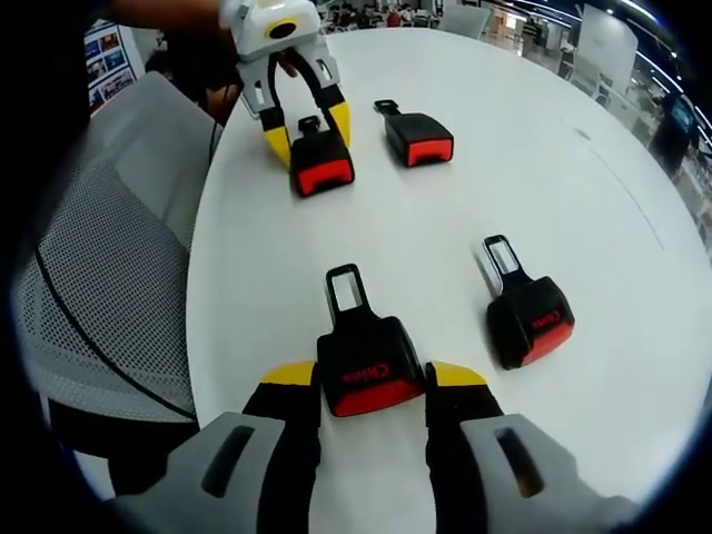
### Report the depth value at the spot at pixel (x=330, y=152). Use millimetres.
~184 mm

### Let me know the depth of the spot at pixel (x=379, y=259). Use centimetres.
~16.1 cm

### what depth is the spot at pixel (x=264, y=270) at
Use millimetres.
~167 mm

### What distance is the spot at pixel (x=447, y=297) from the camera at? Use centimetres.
~14.3 cm

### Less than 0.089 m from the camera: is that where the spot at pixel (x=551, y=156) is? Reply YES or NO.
NO

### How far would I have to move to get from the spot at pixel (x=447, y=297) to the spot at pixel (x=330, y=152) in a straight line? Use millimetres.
~147 mm

